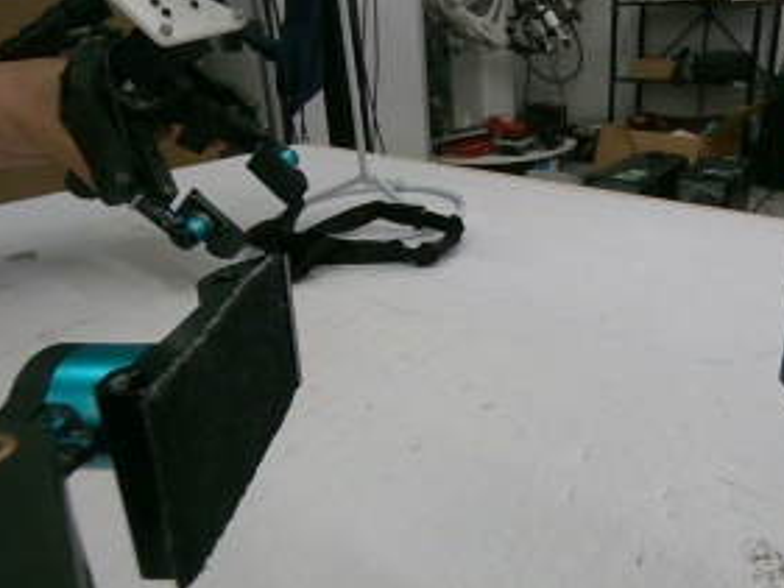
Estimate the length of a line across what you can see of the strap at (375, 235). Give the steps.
Real size ≈ 13.2 cm
Opposite edges: (258, 246), (461, 228)
Size in pixels = √((461 - 258)² + (246 - 228)²) = 204 px
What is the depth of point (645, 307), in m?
0.298
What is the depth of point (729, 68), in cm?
275.3
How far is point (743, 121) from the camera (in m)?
2.635
